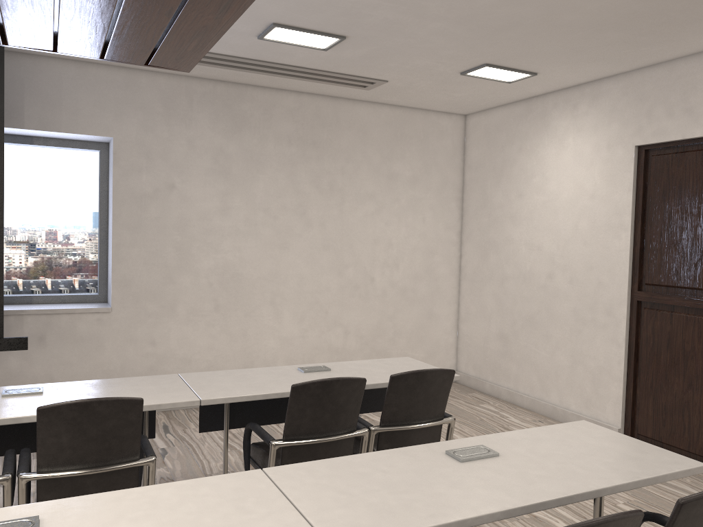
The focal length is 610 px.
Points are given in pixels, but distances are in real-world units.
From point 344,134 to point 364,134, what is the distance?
0.73 feet

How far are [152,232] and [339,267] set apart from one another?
1.81 meters

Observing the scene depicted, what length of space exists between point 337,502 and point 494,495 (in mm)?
495

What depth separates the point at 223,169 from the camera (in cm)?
548

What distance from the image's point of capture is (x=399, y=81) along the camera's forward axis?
5269 millimetres

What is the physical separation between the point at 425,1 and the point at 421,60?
3.83 ft

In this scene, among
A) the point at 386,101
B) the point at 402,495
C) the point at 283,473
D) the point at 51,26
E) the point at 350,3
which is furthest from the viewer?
the point at 386,101

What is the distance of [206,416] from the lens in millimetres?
3466

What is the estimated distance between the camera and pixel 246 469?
3.08m

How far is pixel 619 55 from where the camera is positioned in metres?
4.36

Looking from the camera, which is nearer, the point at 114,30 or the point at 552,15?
the point at 114,30

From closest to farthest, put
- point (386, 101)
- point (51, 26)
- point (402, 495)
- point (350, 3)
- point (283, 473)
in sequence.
point (402, 495) < point (283, 473) < point (51, 26) < point (350, 3) < point (386, 101)

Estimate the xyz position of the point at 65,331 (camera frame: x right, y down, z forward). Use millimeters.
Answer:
(-2336, 550, 4974)

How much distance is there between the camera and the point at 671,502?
374 cm

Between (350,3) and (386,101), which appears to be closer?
(350,3)

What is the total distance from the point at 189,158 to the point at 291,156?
37.5 inches

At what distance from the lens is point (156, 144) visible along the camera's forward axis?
205 inches

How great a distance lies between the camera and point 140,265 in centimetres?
521

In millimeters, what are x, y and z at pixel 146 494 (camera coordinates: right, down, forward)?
(-618, 696, 1837)

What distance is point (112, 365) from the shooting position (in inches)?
203

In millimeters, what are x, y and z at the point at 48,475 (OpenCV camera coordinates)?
(-1151, 803, 2312)

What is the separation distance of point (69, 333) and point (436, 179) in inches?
152

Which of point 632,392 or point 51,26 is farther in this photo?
point 632,392
